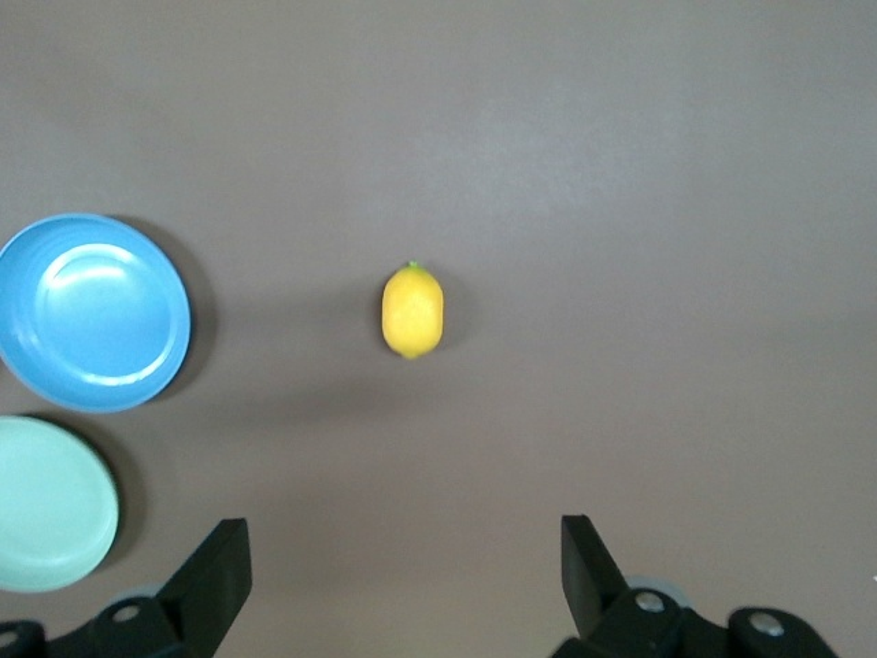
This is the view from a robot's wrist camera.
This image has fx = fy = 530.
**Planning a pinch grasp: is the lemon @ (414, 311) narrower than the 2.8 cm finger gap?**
no

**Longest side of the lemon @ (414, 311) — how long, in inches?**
about 4 in

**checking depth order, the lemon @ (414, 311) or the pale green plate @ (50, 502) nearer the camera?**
the lemon

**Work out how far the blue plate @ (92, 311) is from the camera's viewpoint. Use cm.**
about 54 cm

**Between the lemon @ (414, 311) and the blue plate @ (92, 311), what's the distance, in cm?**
about 34 cm

